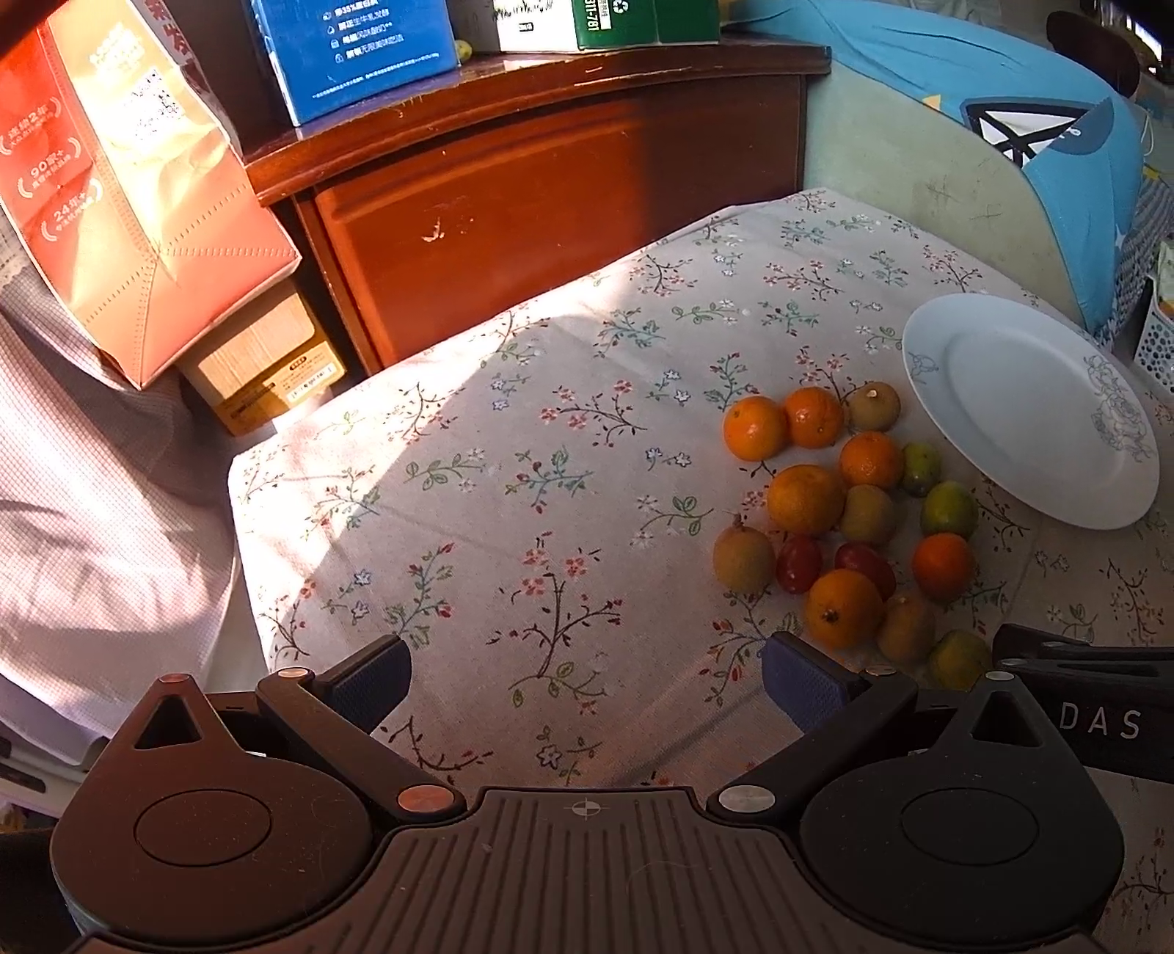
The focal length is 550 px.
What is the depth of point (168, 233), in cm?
25.5
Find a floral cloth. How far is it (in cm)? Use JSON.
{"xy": [519, 501], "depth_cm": 26.8}
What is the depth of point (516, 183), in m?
0.322
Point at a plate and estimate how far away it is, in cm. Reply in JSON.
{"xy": [1017, 385], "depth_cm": 26.9}
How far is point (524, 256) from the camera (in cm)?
36.5
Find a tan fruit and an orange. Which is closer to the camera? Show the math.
Tan fruit: pixel (743, 555), depth ≈ 21.4 cm
Orange: pixel (756, 428), depth ≈ 25.1 cm
Depths: 21.4 < 25.1
Answer: tan fruit
